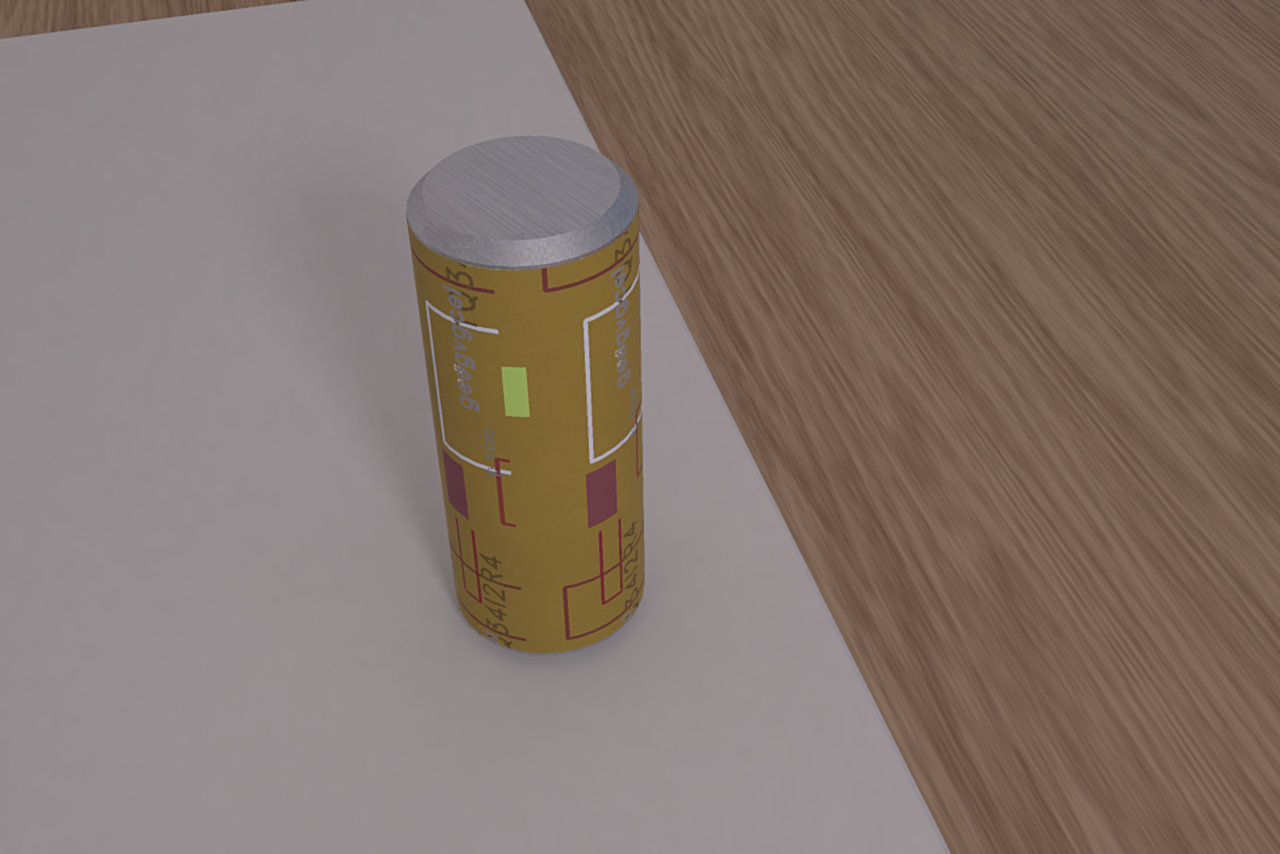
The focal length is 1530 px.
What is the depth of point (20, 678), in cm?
41.4
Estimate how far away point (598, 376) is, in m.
0.357
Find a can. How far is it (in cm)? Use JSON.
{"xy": [535, 385], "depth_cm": 35.2}
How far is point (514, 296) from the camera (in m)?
0.335
